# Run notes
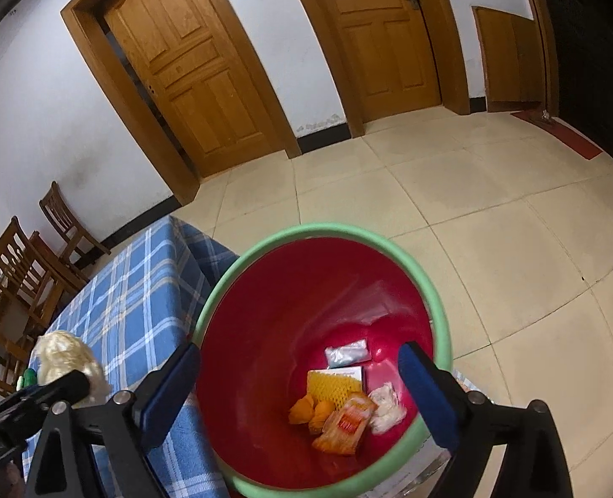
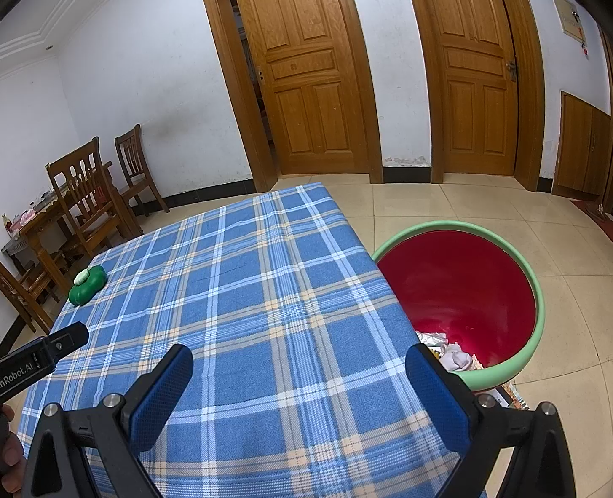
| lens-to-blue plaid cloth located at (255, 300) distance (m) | 0.27 |
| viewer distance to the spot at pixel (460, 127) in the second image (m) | 1.58 |
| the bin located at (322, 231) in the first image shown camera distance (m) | 0.25 |
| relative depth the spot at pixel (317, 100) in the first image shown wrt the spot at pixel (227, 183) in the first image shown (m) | -0.36 |
